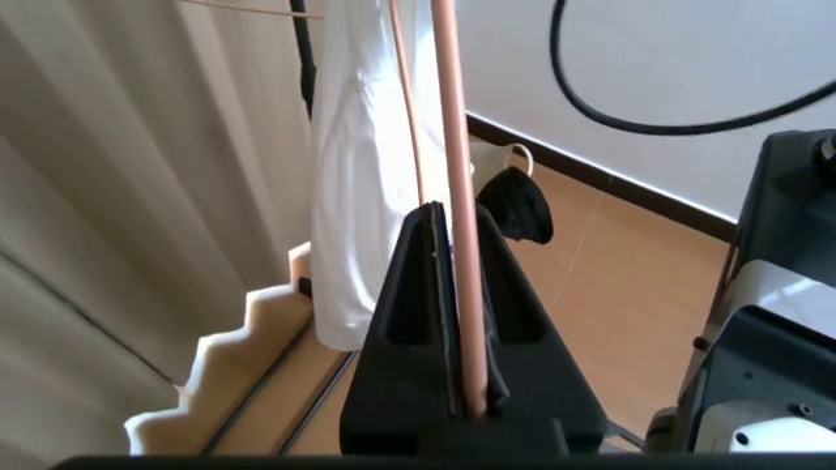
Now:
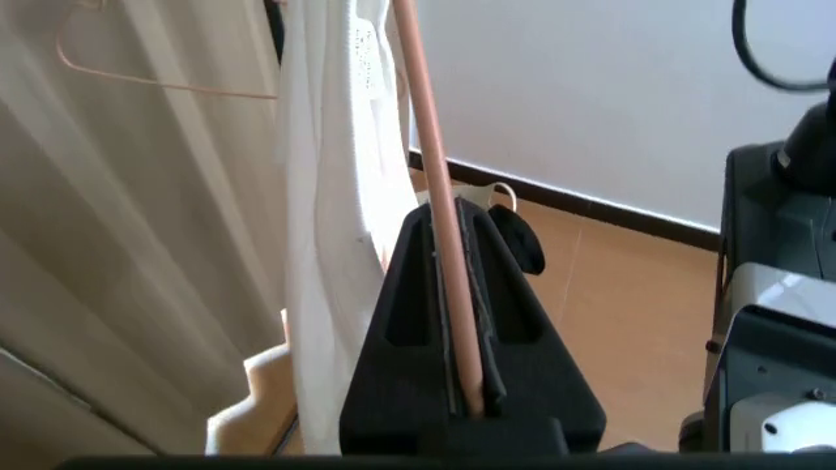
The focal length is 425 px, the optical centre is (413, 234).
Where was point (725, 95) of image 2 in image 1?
[780, 77]
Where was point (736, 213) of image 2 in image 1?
[759, 204]
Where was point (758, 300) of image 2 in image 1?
[760, 302]
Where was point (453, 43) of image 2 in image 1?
out of view
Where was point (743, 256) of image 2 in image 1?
[756, 252]
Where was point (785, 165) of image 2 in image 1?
[828, 157]
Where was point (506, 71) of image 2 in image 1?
[544, 23]
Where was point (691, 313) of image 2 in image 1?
[695, 304]
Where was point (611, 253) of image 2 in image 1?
[624, 232]
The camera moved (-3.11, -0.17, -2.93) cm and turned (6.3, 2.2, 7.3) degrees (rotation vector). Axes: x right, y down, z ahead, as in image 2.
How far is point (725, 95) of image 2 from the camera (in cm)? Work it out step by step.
Match in image 1: (780, 77)
Lens distortion: small
Corrected for the turn = (780, 77) rotated by (-6.3, -2.2, -7.3) degrees = (721, 91)
Parallax in x = 721 − 725 = -4 px, too small to triangulate
Estimated depth ≈ 117.6 cm
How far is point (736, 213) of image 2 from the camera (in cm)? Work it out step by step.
Match in image 1: (759, 204)
Lens distortion: small
Corrected for the turn = (759, 204) rotated by (-6.3, -2.2, -7.3) degrees = (727, 210)
Parallax in x = 727 − 736 = -9 px, too small to triangulate
Estimated depth ≈ 44.7 cm
